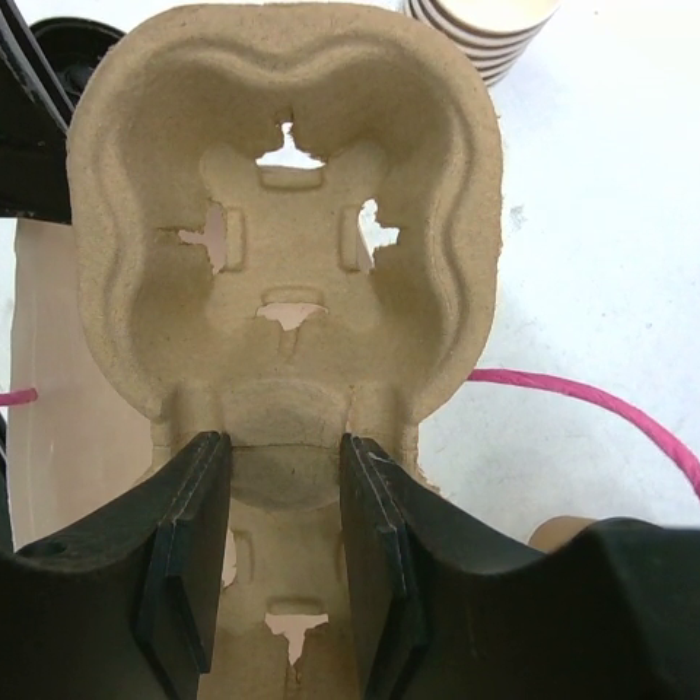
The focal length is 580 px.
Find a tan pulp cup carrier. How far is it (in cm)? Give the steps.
Position in the image: (191, 98)
Edges: (91, 351), (480, 351)
Size in pixels = 480 − 91 = 389 px
Actual size ≈ 9.6 cm
Distance = focal length × actual size / size in pixels = 580 × 9.6 / 389 = 14.3 cm
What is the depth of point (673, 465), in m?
0.460
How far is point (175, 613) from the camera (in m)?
0.081
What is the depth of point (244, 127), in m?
0.154
